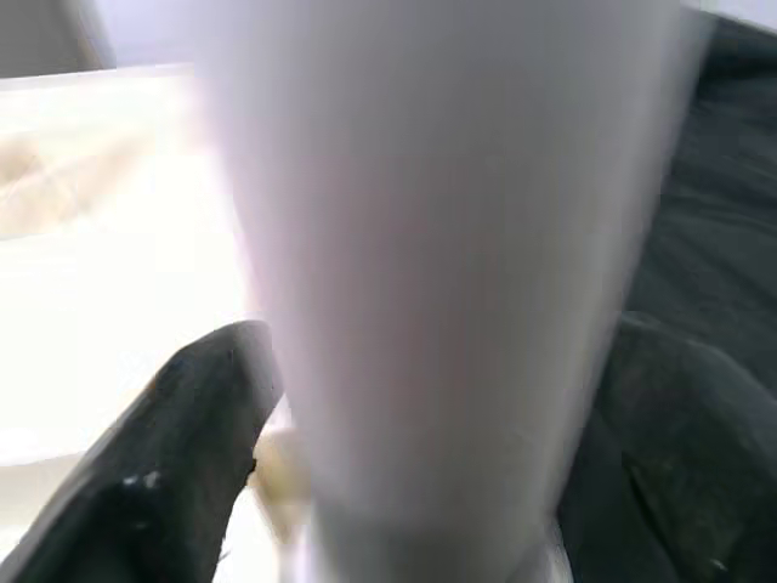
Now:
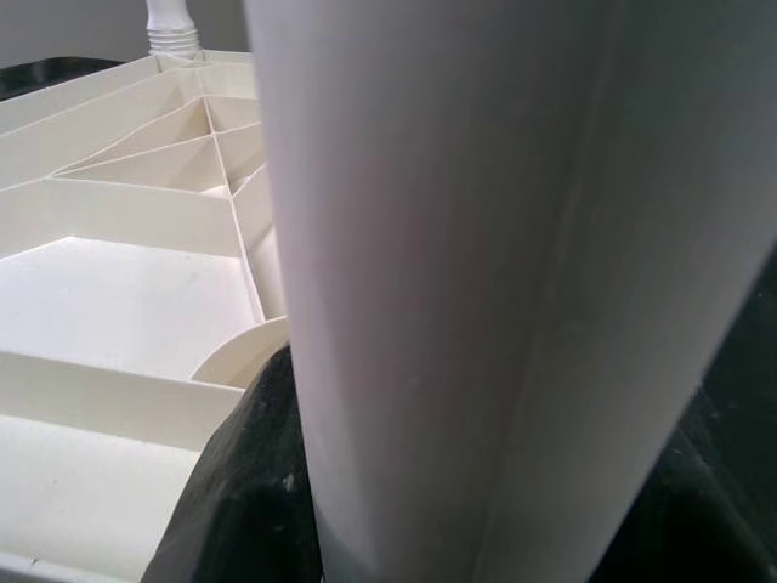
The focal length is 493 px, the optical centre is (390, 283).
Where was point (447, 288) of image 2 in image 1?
[426, 273]
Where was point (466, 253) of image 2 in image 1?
[438, 236]
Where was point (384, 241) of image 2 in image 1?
[360, 246]
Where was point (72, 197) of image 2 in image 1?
out of view
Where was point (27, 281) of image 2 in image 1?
out of view
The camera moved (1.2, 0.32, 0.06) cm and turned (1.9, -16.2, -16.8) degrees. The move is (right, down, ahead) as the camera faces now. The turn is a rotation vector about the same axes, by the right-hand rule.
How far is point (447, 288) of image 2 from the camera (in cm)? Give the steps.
Match in image 1: (426, 273)
Lens distortion: small
Without the rotation = (426, 273) rotated by (-1.9, 16.2, 16.8) degrees = (570, 322)
Parallax in x = 570 − 447 = 123 px
Pixels from centre = 570 − 390 = 180 px
Depth = (focal length × move right − pixels from centre × move ahead) ÷ parallax = (493 × 1.2 − 180 × 0.06) ÷ 123 = (591.6 − 10.8) ÷ 123 = 580.8 ÷ 123 = 4.7 cm
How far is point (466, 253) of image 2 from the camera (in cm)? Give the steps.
Match in image 1: (438, 236)
Lens distortion: small
Without the rotation = (438, 236) rotated by (-1.9, 16.2, 16.8) degrees = (595, 288)
Parallax in x = 595 − 466 = 129 px
Pixels from centre = 595 − 390 = 205 px
Depth = (focal length × move right − pixels from centre × move ahead) ÷ parallax = (493 × 1.2 − 205 × 0.06) ÷ 129 = (591.6 − 12.3) ÷ 129 = 579.3 ÷ 129 = 4.5 cm
